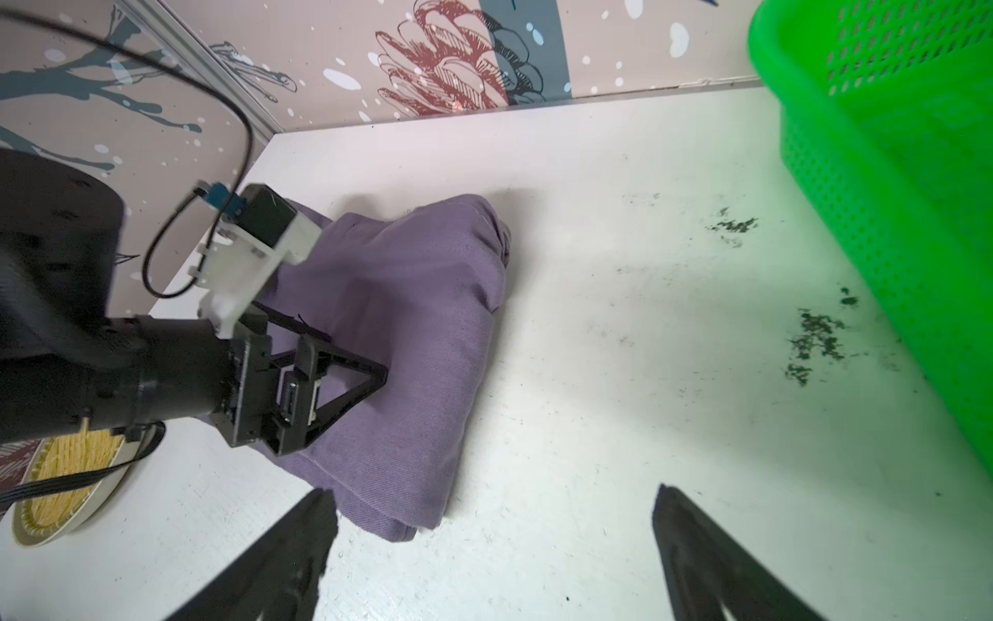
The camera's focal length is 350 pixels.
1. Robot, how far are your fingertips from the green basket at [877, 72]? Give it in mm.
About 364 mm.
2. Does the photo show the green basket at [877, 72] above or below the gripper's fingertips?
Above.
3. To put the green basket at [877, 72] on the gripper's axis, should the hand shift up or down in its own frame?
Up.
